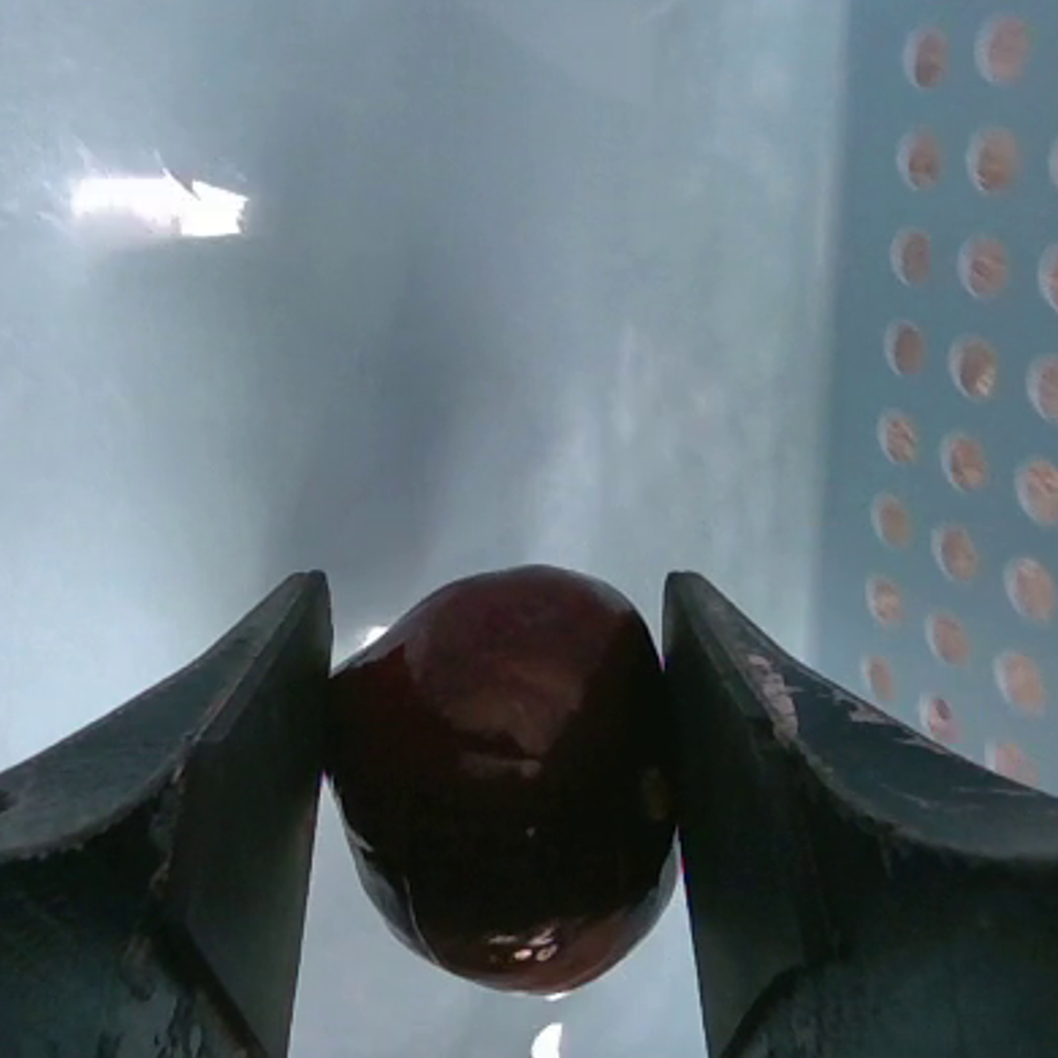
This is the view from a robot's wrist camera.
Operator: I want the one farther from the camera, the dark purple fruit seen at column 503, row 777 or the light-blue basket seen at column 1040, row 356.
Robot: The light-blue basket
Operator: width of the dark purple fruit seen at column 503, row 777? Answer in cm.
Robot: 4.0 centimetres
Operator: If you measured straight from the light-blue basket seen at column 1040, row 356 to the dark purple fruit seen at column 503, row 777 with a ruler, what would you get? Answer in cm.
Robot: 9.3 centimetres
